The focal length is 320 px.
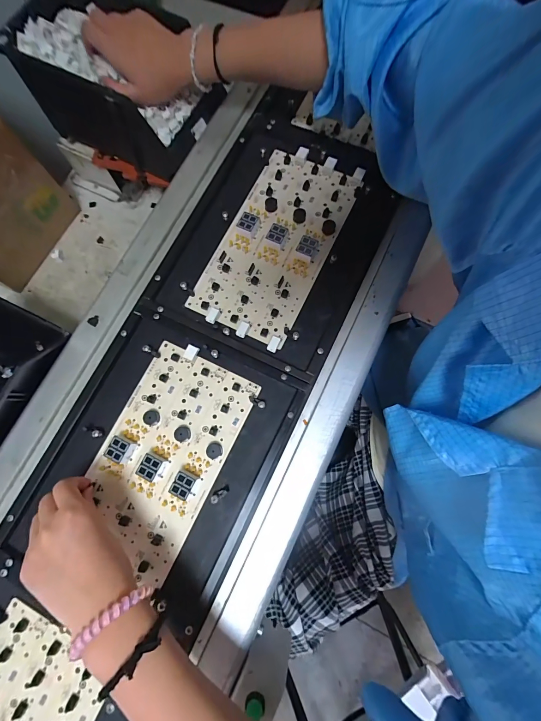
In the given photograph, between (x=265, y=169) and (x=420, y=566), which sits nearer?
(x=420, y=566)

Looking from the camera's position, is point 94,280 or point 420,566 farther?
point 94,280

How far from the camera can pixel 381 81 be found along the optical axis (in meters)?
0.298

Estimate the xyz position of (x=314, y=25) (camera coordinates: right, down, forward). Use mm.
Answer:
(46, -359, 352)

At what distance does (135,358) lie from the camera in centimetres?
37.5

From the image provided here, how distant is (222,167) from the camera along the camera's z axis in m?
0.438

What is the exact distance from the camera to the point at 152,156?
0.457 metres

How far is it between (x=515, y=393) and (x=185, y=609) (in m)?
0.348

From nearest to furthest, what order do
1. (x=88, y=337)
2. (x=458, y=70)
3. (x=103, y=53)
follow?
(x=458, y=70) → (x=88, y=337) → (x=103, y=53)

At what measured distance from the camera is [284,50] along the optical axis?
0.376 m

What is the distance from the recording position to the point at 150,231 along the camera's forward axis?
1.333ft

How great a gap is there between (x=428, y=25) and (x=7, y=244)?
0.570 meters

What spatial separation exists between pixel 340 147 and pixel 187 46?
224 mm

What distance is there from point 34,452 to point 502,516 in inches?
17.32

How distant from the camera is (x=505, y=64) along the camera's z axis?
0.235 meters

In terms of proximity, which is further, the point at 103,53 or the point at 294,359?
the point at 103,53

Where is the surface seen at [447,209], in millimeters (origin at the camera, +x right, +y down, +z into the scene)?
(171, -146, 318)

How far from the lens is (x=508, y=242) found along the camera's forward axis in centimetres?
27.1

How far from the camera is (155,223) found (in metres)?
0.412

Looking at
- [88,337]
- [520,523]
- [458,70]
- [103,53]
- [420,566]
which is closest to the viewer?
[520,523]

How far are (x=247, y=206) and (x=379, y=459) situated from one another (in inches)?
16.27

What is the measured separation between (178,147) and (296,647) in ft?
2.555

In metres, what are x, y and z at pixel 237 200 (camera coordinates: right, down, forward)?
(-0.046, -0.213, 0.427)
